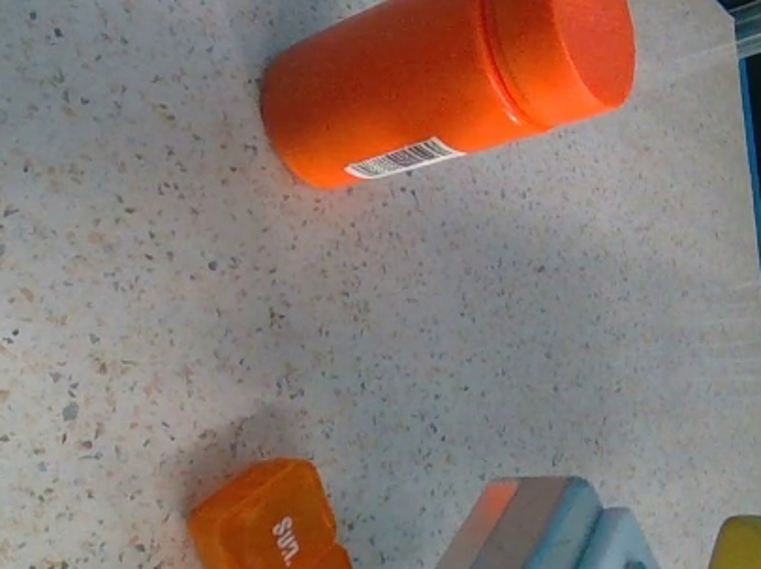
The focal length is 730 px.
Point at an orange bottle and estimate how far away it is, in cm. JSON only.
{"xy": [510, 46], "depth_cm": 18.4}
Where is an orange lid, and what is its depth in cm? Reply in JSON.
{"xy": [559, 23], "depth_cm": 17.7}
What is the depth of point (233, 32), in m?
0.247
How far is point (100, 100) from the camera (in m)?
0.209
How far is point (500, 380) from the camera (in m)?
0.336
